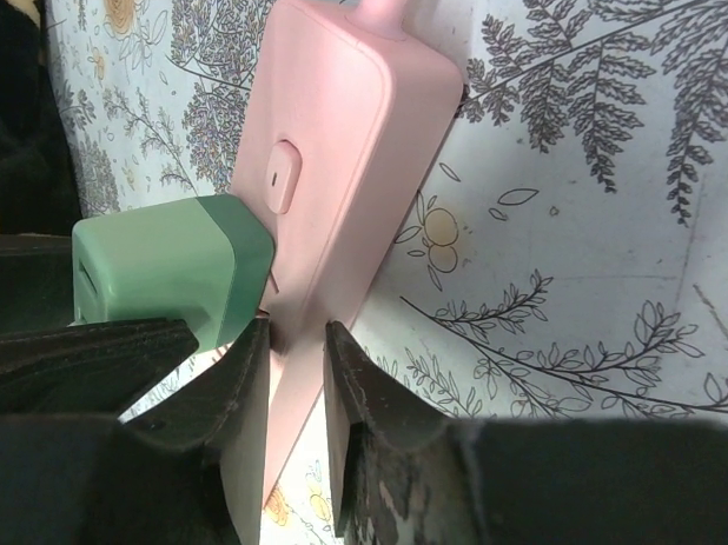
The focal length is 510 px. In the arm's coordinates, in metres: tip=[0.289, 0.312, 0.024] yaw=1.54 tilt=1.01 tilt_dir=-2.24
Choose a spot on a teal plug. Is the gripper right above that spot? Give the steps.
Teal plug: at (173, 259)
Going straight down, the gripper lands at: (298, 331)
Error right in the picture ≈ -0.001 m
Error up in the picture ≈ 0.029 m
Picture right, in the arm's axes = (cos(yaw), sin(yaw)) = (cos(1.54), sin(1.54)) = (0.031, 1.000)
Picture up, in the arm's axes = (-sin(yaw), cos(yaw)) = (-1.000, 0.031)
Move = error right · picture right + error up · picture up = -0.001 · (0.031, 1.000) + 0.029 · (-1.000, 0.031) = (-0.029, 0.000) m
Goal = tip + move = (0.289, 0.312) + (-0.029, 0.000) = (0.260, 0.312) m
Distance to move = √((-0.029)² + 0.000²) = 0.029 m
Lined up (within 0.02 m)? 0.029 ≥ 0.02, so no
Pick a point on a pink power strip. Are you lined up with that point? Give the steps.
Pink power strip: at (353, 100)
Going straight down, the gripper lands at: (298, 331)
Error right in the picture ≈ 0.029 m
Error up in the picture ≈ 0.065 m
Picture right, in the arm's axes = (cos(yaw), sin(yaw)) = (cos(1.54), sin(1.54)) = (0.031, 1.000)
Picture up, in the arm's axes = (-sin(yaw), cos(yaw)) = (-1.000, 0.031)
Move = error right · picture right + error up · picture up = 0.029 · (0.031, 1.000) + 0.065 · (-1.000, 0.031) = (-0.064, 0.031) m
Goal = tip + move = (0.289, 0.312) + (-0.064, 0.031) = (0.225, 0.343) m
Distance to move = √((-0.064)² + 0.031²) = 0.071 m
Lined up (within 0.02 m)? 0.071 ≥ 0.02, so no
